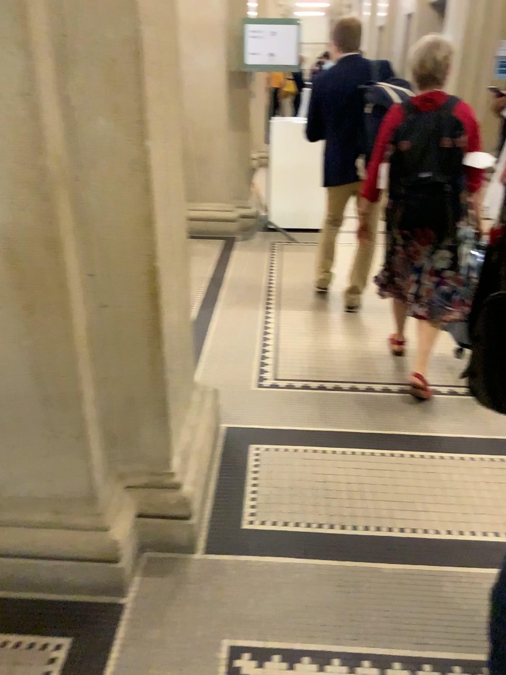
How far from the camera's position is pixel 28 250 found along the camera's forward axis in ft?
4.37

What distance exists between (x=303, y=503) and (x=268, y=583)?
14.9 inches

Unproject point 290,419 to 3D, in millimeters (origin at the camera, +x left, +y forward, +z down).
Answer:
(-164, 2570, 384)

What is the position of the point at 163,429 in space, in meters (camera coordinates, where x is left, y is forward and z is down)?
(0.29, 1.77, 0.30)

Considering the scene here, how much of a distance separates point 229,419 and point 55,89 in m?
1.62

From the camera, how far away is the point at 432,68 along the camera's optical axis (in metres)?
2.39

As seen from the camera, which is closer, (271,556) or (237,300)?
(271,556)

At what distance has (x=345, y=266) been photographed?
3.80 meters

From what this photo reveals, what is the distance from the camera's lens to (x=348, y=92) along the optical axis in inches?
125

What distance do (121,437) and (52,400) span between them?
0.33 meters

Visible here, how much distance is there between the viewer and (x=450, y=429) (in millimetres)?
2502

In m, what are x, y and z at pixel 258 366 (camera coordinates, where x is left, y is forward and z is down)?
(-0.02, 3.02, 0.17)

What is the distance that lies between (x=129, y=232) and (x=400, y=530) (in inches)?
53.5

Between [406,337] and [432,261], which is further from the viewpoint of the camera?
[406,337]

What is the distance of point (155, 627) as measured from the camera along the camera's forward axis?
5.28 ft

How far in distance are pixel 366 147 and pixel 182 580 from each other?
96.1 inches

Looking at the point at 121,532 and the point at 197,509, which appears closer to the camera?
the point at 121,532

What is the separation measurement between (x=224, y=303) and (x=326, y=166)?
3.67ft

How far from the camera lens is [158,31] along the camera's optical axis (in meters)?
1.51

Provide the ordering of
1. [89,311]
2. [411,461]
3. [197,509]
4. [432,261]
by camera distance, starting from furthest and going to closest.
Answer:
[432,261] > [411,461] > [197,509] > [89,311]

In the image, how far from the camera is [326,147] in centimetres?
341

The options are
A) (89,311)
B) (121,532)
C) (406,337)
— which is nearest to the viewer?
(89,311)

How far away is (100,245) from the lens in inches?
59.6
